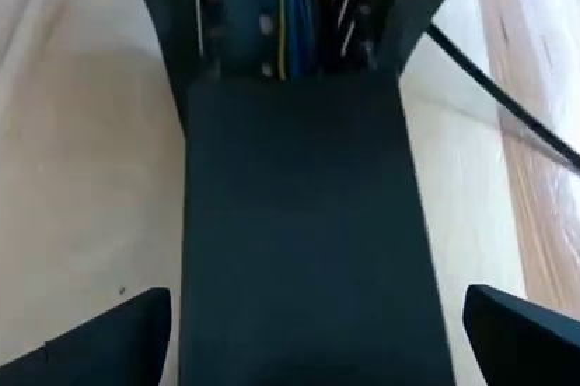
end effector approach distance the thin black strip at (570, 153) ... 8.3 cm.
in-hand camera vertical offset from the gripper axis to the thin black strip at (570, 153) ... 2.4 cm up.
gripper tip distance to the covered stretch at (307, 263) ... 2.6 cm.
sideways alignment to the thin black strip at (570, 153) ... 9.9 cm right.
